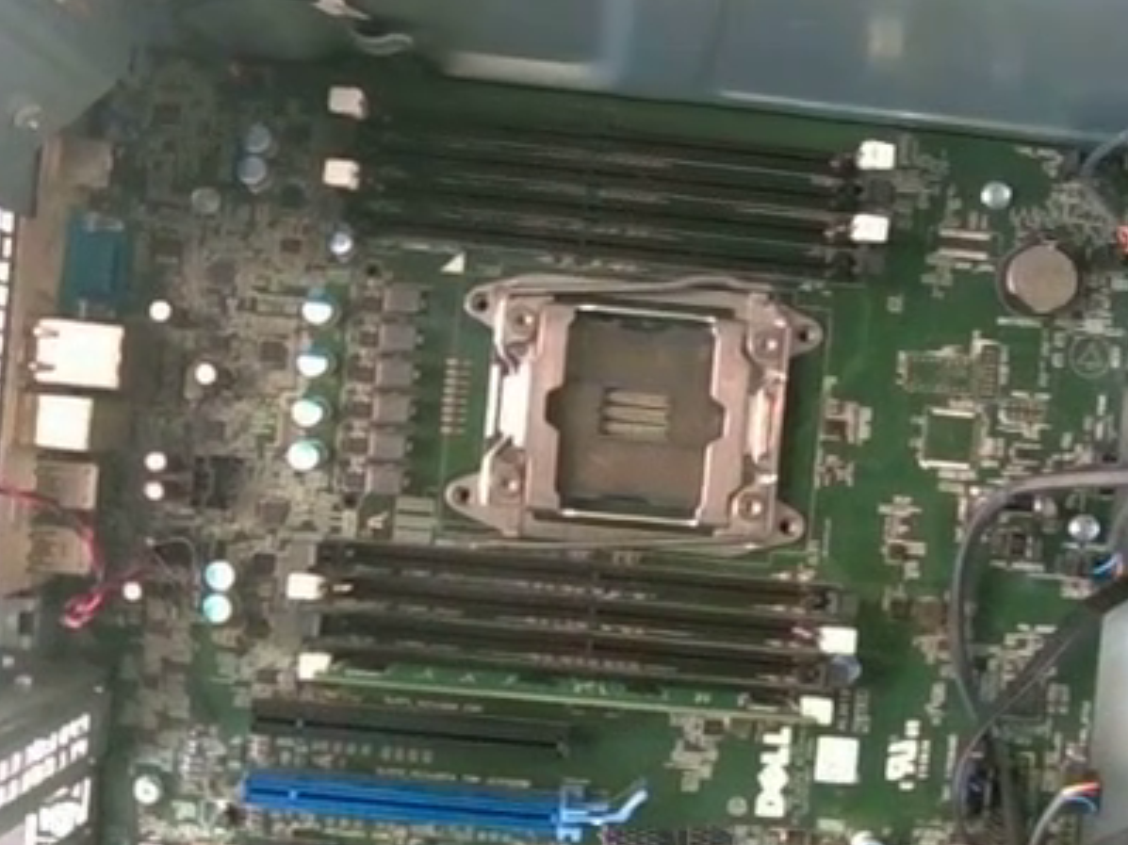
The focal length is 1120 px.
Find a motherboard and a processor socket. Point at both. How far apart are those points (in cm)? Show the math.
Motherboard: pixel (566, 433), depth: about 32.2 cm
Processor socket: pixel (634, 397), depth: about 32.4 cm
Offset in the image plane: about 2.2 cm
Depth offset = 32.4 - 32.2 = 0.2 cm
Distance = sqrt(offset in the image plane^2 + depth offset^2) = sqrt(2.2^2 + 0.2^2) = 2.2 cm
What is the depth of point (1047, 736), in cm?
32.8
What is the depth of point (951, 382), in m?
0.33
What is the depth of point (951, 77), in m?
0.29
